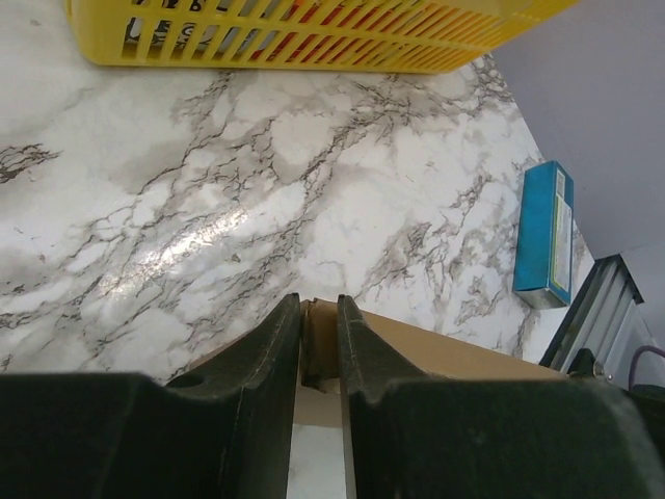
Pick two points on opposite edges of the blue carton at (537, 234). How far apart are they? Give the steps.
Actual size ≈ 6.1 cm
Opposite edges: (519, 234), (572, 235)
Size in the image = √((572 - 519)² + (235 - 234)²) = 53 px
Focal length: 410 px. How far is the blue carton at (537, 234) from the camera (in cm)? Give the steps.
Distance = focal length × actual size / size in the image = 410 × 6.1 / 53 = 47.2 cm
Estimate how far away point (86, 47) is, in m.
0.226
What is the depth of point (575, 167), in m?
0.604
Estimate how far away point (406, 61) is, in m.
0.388
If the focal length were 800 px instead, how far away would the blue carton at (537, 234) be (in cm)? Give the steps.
Distance = focal length × actual size / size in the image = 800 × 6.1 / 53 = 92.1 cm
